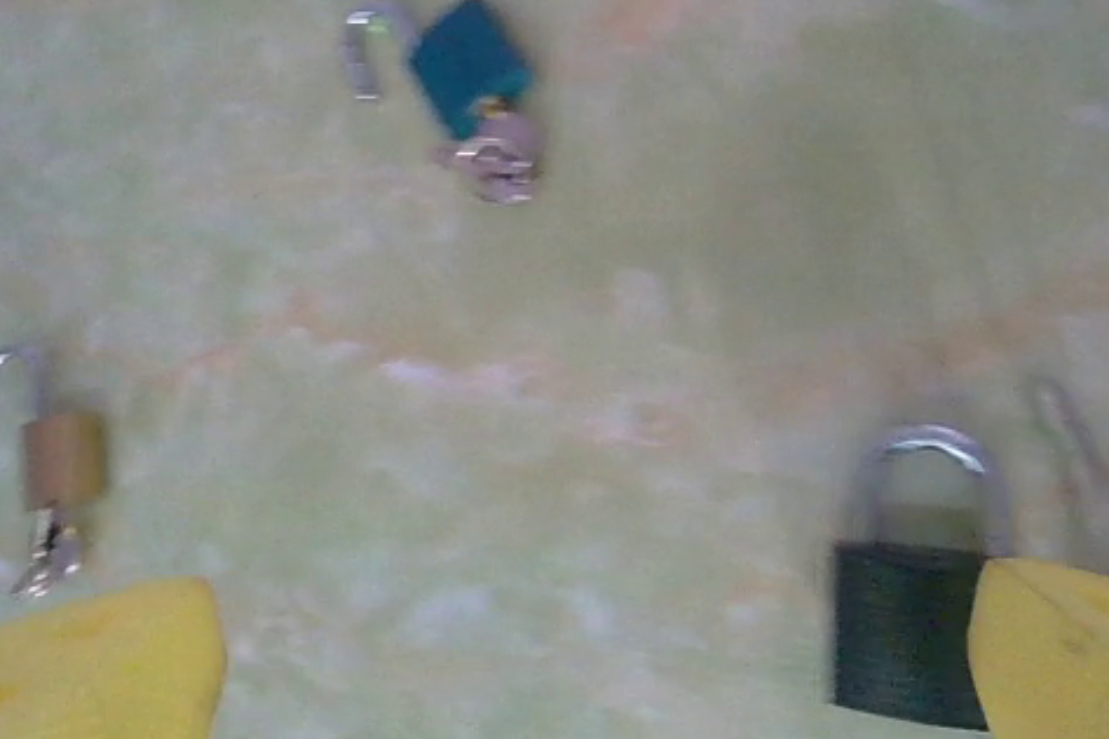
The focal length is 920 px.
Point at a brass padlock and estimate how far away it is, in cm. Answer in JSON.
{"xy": [64, 456], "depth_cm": 24.4}
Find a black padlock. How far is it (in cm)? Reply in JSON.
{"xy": [903, 597], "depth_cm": 15.9}
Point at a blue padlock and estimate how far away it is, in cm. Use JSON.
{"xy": [465, 62], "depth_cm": 21.0}
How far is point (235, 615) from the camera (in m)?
0.23
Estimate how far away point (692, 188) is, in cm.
19.6
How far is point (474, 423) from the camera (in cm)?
20.8
